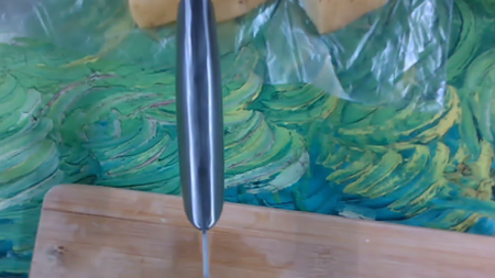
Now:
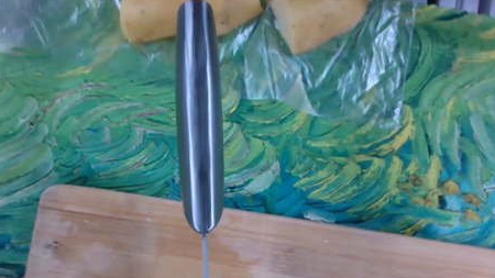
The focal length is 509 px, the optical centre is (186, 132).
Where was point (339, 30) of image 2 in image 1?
[370, 5]
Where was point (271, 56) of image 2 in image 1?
[295, 36]
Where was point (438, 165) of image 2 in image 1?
[489, 151]
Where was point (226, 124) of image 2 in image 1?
[247, 113]
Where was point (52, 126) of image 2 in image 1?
[57, 121]
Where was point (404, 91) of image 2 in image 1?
[446, 70]
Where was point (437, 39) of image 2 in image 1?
[480, 12]
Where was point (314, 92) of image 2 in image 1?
[345, 74]
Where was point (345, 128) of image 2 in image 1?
[383, 112]
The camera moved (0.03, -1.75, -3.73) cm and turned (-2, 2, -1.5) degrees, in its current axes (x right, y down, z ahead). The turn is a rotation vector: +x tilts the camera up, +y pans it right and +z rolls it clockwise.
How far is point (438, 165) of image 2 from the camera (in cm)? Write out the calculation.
Same point in image 1: (489, 151)
Lens distortion: too large to triangulate
Estimated depth ≈ 36.7 cm
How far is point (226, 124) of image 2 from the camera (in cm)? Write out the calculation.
Same point in image 1: (247, 113)
Lens distortion: small
Without the rotation = (247, 113) rotated by (2, -2, 1.5) degrees = (230, 97)
Disparity in y = 97 - 124 = -27 px
Pixels from centre = 97 - 132 = -35 px
Depth = (focal length * move down - pixels from centre * move ahead) / disparity = (509 * (-1.75) - (-35) * (-3.73)) / (-27) = (-890.75 - 130.55) / (-27) = -1021.3 / (-27) = 37.8 cm
